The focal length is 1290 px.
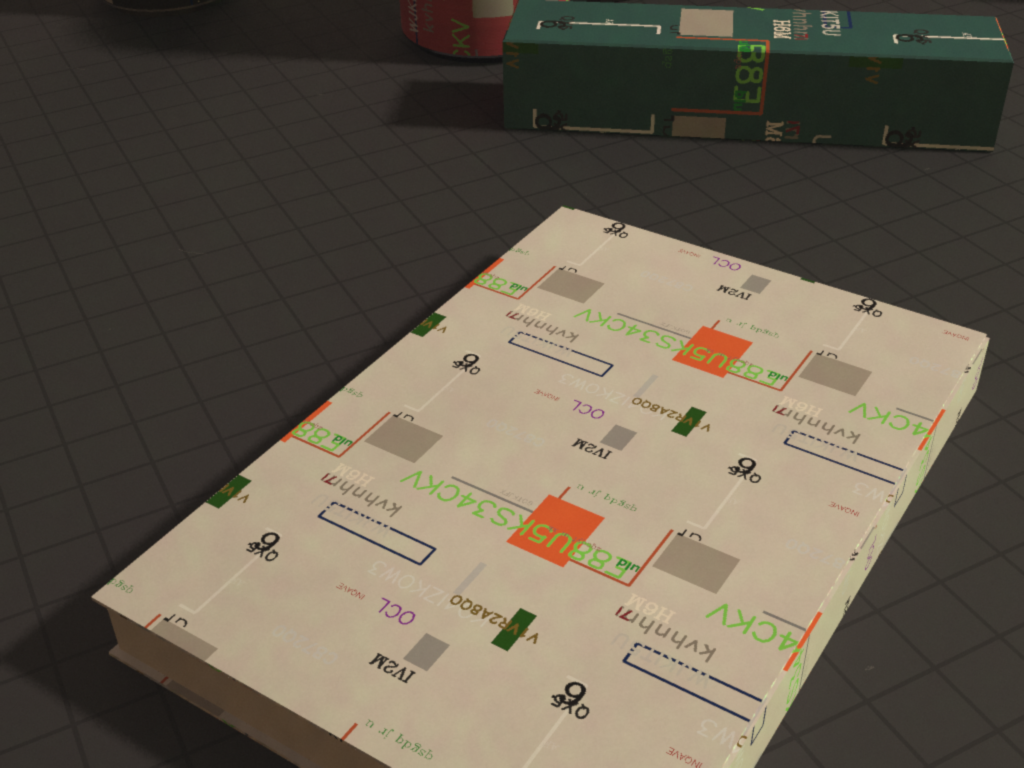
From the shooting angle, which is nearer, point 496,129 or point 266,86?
point 496,129

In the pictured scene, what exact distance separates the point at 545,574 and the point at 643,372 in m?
0.078

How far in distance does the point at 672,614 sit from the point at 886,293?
172 mm

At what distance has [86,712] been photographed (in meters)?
0.282

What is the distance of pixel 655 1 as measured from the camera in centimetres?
59.9

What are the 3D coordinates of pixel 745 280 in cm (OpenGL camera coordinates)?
(6.8, 3.0, -37.7)

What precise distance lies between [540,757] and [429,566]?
56mm

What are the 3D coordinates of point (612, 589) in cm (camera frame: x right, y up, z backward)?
(2.2, -4.5, -28.2)

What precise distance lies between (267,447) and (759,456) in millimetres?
132

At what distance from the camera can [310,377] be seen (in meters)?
0.376

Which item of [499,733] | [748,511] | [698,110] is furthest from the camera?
[698,110]

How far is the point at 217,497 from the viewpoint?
30.7cm

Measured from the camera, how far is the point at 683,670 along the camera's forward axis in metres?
0.263

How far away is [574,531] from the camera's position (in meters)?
0.296

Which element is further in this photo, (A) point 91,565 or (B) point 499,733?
(A) point 91,565

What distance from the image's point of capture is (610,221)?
405 millimetres

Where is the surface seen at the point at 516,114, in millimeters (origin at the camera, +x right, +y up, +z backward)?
(2, 103, -494)

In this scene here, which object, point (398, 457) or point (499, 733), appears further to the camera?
point (398, 457)

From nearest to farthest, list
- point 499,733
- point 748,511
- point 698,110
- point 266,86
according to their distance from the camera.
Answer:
point 499,733
point 748,511
point 698,110
point 266,86

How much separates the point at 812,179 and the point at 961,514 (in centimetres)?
17.4

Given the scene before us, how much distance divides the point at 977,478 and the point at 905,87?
0.186 m

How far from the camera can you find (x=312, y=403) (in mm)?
366

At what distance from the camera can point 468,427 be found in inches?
12.84
